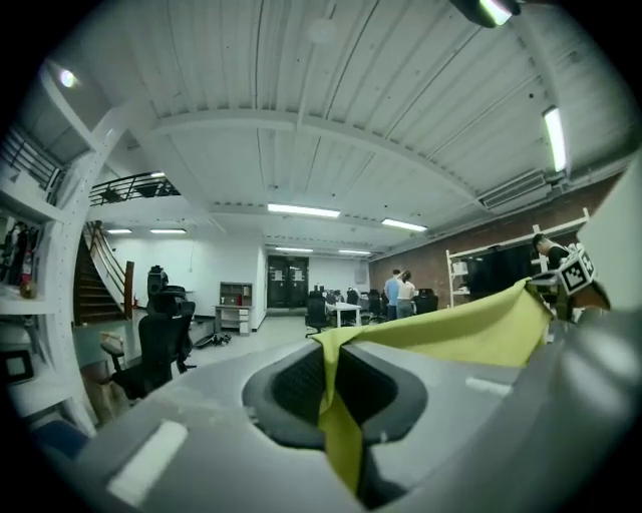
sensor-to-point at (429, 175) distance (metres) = 1.65
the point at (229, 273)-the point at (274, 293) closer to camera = point at (229, 273)
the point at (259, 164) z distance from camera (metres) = 1.78
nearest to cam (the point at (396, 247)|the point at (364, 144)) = point at (364, 144)
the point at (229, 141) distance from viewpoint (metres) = 1.33
